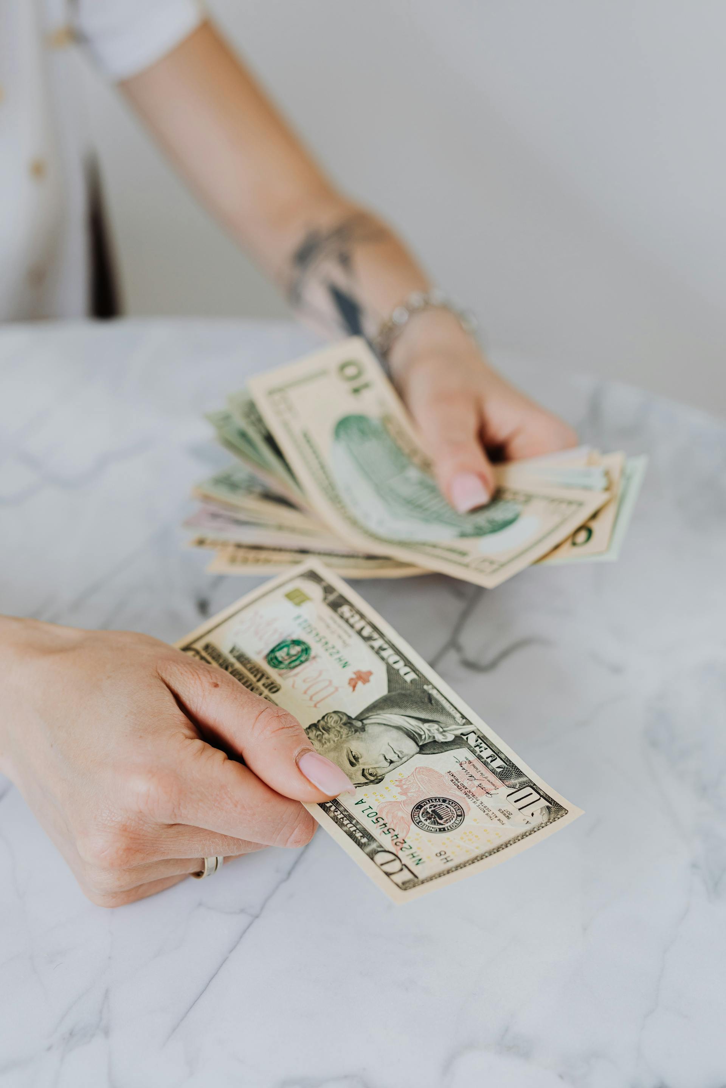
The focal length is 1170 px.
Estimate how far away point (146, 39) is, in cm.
75.3
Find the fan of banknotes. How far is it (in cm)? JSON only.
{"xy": [388, 487], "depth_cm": 60.6}
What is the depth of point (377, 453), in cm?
62.1
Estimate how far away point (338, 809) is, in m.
0.442
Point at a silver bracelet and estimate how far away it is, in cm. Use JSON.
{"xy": [414, 308], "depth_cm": 68.7}
